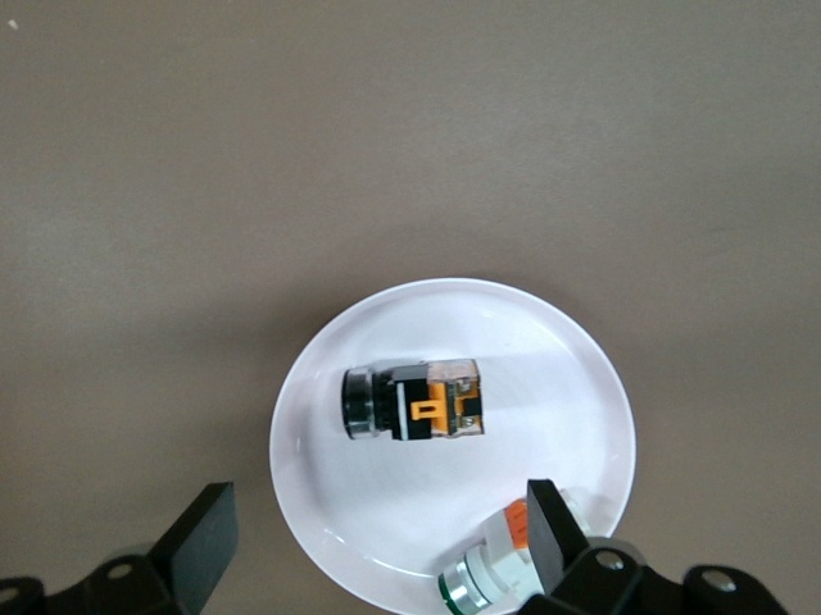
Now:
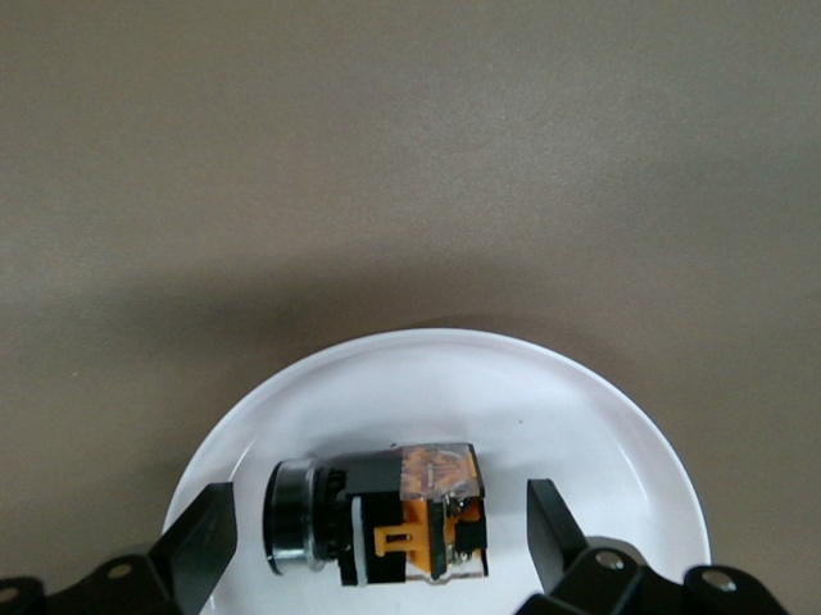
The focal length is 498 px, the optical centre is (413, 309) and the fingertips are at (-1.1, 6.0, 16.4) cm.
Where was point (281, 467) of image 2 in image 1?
[349, 372]
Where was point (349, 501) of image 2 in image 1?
[395, 385]
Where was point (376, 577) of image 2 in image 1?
[413, 435]
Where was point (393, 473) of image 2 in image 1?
[422, 371]
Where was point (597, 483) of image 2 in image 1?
[559, 387]
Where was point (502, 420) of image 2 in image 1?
[494, 342]
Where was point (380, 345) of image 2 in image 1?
[411, 290]
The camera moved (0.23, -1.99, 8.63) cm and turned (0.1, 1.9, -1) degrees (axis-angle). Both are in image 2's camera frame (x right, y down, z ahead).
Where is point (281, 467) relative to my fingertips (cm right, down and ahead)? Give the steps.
In image 1: (349, 372)
Lens distortion: small
Corrected for the turn = (349, 372) rotated by (-0.1, -1.9, 1) degrees = (331, 372)
Shift in y = 372 - 467 = -95 px
Pixels from centre = 372 - 309 = 63 px
Depth = (focal length · move down - pixels from centre · move ahead) / shift = (498 · (-1.99) - 63 · 8.63) / (-95) = (-991.02 - 543.69) / (-95) = -1534.71 / (-95) = 16.2 cm
Right of the camera = (x - centre x) · depth / focal length = (281 - 413) · 16.2 / 498 = -4.3 cm
Down from the camera = (y - centre y) · depth / focal length = (467 - 309) · 16.2 / 498 = 5.1 cm
Offset = (right, down, depth) - fingertips = (-4.3, 5.1, 16.2) - (-1.1, 6.0, 16.4) = (-3.2, -0.9, -0.2) cm
Between the fingers? maybe
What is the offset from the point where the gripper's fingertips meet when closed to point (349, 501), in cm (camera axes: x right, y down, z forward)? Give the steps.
In image 1: (395, 385)
Lens distortion: small
Corrected for the turn = (395, 385) rotated by (-0.1, -1.9, 1) degrees = (377, 386)
Shift in y = 386 - 501 = -115 px
Pixels from centre = 386 - 309 = 77 px
Depth = (focal length · move down - pixels from centre · move ahead) / shift = (498 · (-1.99) - 77 · 8.63) / (-115) = (-991.02 - 664.51) / (-115) = -1655.53 / (-115) = 14.4 cm
Right of the camera = (x - centre x) · depth / focal length = (349 - 413) · 14.4 / 498 = -1.9 cm
Down from the camera = (y - centre y) · depth / focal length = (501 - 309) · 14.4 / 498 = 5.6 cm
Offset = (right, down, depth) - fingertips = (-1.9, 5.6, 14.4) - (-1.1, 6.0, 16.4) = (-0.8, -0.4, -2.0) cm
Between the fingers? yes
